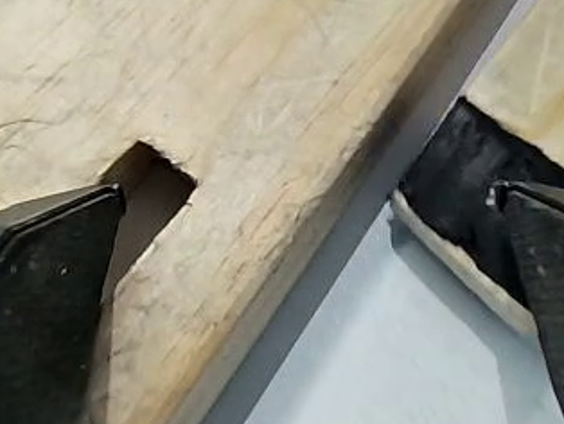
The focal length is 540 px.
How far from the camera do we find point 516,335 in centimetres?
10.9

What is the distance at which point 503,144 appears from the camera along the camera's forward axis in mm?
105

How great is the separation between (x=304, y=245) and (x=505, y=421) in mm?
51

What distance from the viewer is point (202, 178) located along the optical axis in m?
0.102

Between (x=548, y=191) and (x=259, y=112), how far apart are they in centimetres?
5.4

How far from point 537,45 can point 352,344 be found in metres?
0.074

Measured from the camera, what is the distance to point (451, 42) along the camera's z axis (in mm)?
122

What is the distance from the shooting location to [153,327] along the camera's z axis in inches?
3.67

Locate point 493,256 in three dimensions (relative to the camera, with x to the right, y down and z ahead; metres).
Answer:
(0.038, 0.008, 0.098)

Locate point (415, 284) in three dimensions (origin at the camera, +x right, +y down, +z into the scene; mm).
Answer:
(28, 15, 114)

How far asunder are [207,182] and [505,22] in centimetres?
9.2

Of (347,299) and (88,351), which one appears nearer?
(88,351)

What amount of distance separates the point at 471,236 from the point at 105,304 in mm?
66

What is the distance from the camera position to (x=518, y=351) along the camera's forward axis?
108 millimetres

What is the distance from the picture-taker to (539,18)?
0.369ft

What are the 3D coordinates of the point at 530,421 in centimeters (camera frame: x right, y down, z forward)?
(4.7, 3.9, 10.4)

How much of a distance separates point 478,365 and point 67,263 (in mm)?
78

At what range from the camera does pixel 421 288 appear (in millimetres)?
114

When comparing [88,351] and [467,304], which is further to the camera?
[467,304]

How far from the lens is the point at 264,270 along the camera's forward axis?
0.095 metres

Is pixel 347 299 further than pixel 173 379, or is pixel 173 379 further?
pixel 347 299
